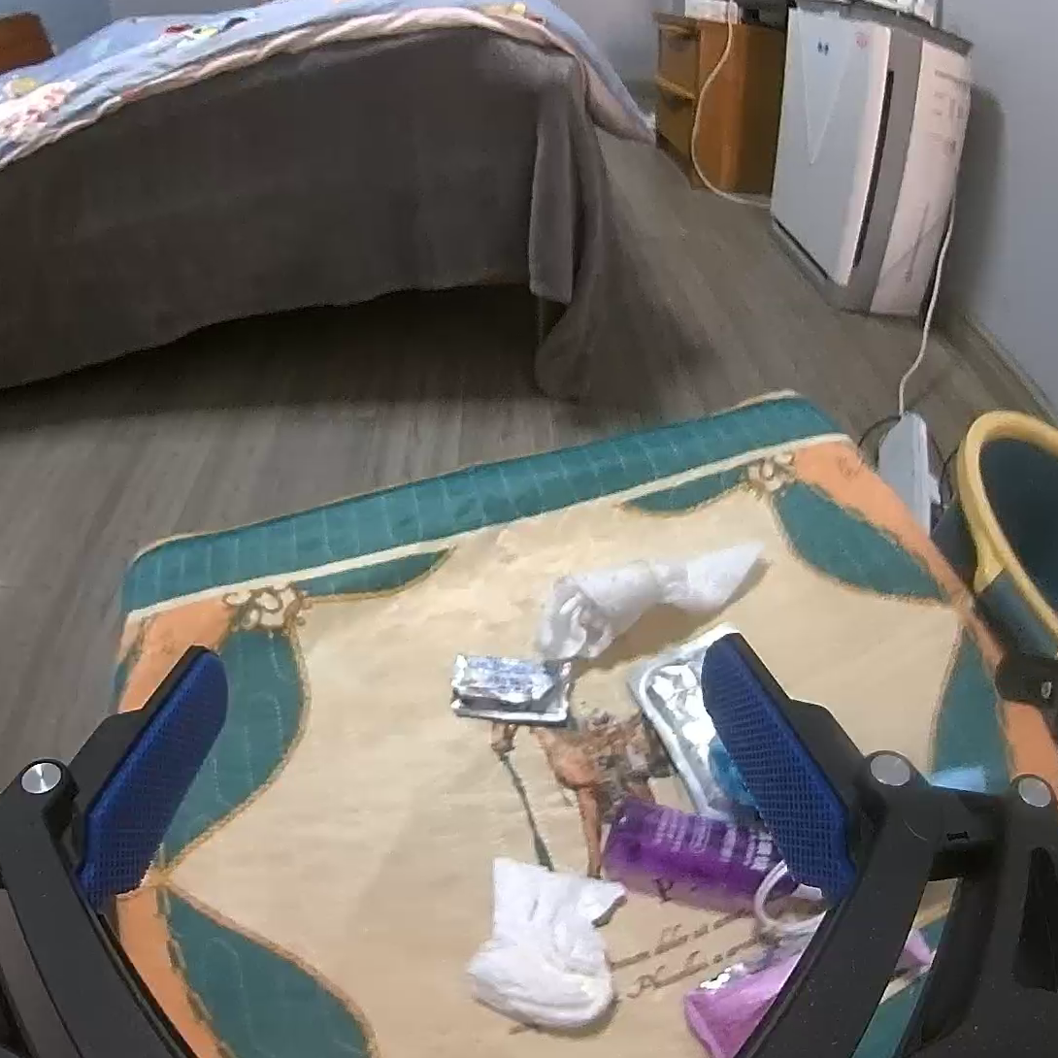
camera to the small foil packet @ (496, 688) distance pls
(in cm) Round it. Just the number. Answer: 28
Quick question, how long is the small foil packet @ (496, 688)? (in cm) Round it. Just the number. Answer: 6
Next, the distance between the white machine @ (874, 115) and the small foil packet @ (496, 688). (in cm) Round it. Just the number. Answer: 105
